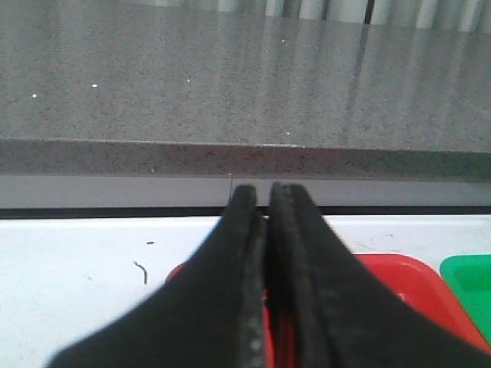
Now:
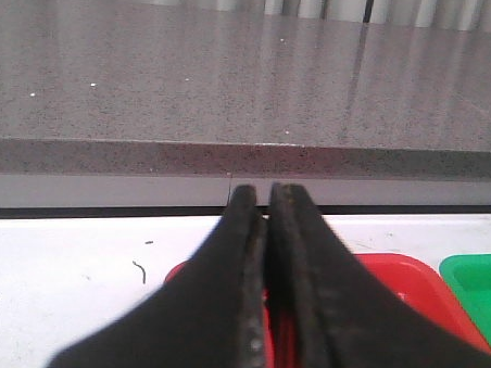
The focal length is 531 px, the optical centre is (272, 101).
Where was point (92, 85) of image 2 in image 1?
[94, 86]
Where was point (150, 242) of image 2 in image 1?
[151, 243]
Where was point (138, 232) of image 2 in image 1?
[139, 233]
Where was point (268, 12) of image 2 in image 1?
[269, 13]
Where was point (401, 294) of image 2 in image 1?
[401, 294]
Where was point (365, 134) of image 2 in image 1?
[366, 134]
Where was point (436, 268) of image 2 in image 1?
[436, 268]
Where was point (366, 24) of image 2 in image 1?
[367, 25]
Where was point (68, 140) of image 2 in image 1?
[70, 141]
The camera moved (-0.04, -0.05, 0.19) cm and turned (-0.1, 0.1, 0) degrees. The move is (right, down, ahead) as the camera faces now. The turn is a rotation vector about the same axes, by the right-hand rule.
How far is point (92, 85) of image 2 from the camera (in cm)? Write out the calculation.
In image 1: (94, 86)
Lens distortion: small
Corrected for the turn = (94, 86) rotated by (0.1, -0.1, 0) degrees = (93, 85)
Shift in x = 93 - 92 = 1 px, too small to triangulate
Depth ≈ 69.2 cm
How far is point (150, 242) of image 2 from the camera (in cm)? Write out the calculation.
In image 1: (151, 243)
Lens distortion: small
Corrected for the turn = (151, 243) rotated by (0.1, -0.1, 0) degrees = (150, 242)
Shift in x = 150 - 150 = 0 px, too small to triangulate
Depth ≈ 56.1 cm
